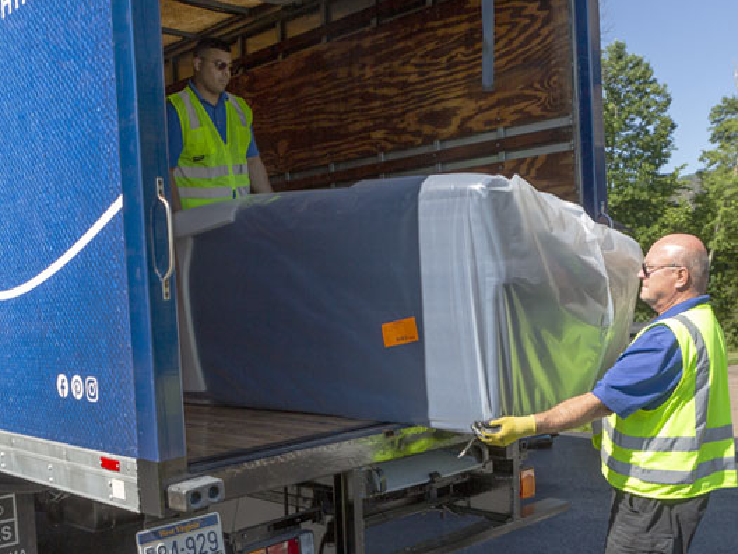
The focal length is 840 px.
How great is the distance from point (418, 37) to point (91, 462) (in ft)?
10.7

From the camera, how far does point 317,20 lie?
5.20 m

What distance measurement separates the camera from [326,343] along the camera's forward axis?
284 cm

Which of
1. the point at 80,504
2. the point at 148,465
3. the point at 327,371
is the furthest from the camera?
the point at 327,371

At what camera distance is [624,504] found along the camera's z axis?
9.02 ft

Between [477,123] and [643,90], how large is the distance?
118ft

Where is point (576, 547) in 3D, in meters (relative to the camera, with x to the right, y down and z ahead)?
(1.26, 1.65, 5.09)

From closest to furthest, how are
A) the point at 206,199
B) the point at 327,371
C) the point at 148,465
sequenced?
the point at 148,465 → the point at 327,371 → the point at 206,199

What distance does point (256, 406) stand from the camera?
309cm

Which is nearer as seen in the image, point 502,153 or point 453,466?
point 453,466

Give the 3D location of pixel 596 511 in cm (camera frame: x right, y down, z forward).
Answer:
(158, 163, 581)

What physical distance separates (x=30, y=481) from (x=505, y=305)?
4.82 feet

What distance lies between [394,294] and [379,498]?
68cm

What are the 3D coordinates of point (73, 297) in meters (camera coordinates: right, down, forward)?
(-0.72, 0.05, 2.07)

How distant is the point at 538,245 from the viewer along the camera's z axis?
105 inches

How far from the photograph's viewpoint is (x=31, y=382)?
7.42 feet

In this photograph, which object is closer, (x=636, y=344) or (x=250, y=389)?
(x=636, y=344)

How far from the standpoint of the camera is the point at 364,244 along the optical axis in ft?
8.99

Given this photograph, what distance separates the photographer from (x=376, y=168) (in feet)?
16.0

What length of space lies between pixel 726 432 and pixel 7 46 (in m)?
2.44

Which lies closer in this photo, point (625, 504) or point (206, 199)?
point (625, 504)

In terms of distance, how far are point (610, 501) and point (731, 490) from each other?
120 cm

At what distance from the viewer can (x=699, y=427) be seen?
260 centimetres
